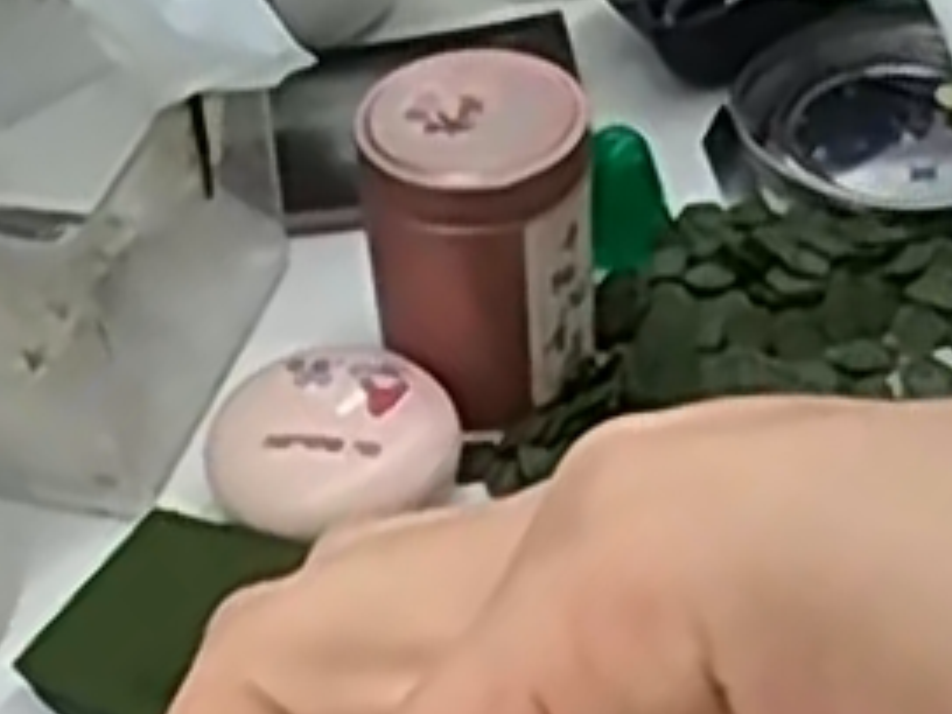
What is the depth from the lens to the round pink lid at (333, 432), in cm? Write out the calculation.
Edge pixels: (204, 443), (462, 443)
Actual size across the view ≈ 5.0 cm
Apparent size = 462 - 204 = 258 px
Focal length ≈ 2060 px
Distance from the camera = focal length × actual size / apparent size = 2060 × 5.0 / 258 = 39.9 cm
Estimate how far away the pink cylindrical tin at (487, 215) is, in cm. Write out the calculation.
Edge pixels: (472, 47), (497, 430)
Actual size across the view ≈ 7.7 cm
Apparent size = √((497 - 472)² + (430 - 47)²) = 384 px
Distance from the camera = focal length × actual size / apparent size = 2060 × 7.7 / 384 = 41.3 cm
